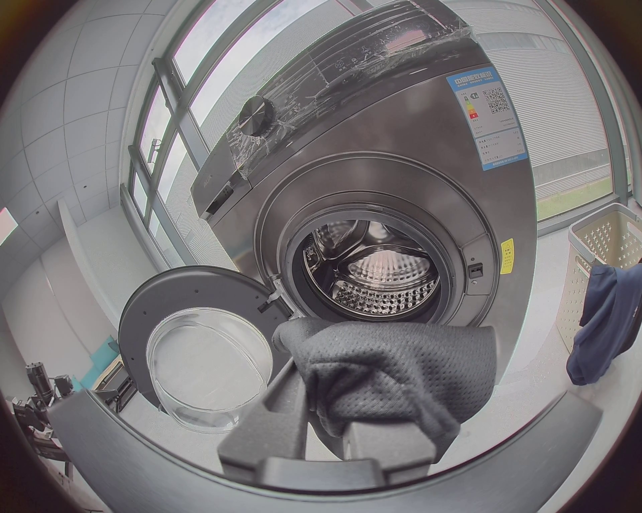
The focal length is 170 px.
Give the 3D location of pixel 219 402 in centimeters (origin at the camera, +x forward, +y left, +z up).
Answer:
(31.6, 25.7, -37.0)

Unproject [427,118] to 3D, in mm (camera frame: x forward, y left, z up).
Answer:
(136, -112, 146)

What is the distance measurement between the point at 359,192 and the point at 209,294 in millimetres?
336

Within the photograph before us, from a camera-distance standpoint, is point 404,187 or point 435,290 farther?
point 435,290

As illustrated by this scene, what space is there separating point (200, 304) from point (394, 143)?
0.423 metres

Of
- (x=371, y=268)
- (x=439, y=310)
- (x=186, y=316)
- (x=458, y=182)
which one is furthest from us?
(x=371, y=268)

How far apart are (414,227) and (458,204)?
0.209 feet

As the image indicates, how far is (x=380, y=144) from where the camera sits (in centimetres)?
17.3

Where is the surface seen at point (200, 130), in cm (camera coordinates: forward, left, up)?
(112.3, 106.5, 111.1)

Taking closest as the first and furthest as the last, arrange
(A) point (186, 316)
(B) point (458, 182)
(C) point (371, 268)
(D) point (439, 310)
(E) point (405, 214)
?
(B) point (458, 182) → (E) point (405, 214) → (D) point (439, 310) → (A) point (186, 316) → (C) point (371, 268)

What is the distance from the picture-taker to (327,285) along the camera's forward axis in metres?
0.590

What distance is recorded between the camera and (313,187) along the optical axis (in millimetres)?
242

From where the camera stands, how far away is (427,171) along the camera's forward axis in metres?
0.169

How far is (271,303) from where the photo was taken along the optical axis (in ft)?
1.231

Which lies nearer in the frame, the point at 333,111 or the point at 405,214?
the point at 333,111

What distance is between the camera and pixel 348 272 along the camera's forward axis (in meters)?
0.677

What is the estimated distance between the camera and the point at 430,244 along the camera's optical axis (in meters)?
0.211

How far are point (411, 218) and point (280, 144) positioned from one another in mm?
203

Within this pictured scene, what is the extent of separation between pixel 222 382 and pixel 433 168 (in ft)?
1.804

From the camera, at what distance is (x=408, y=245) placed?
1.697 feet

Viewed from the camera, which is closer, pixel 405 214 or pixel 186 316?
pixel 405 214

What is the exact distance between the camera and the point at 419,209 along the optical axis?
201mm

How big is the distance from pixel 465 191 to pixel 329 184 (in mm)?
173
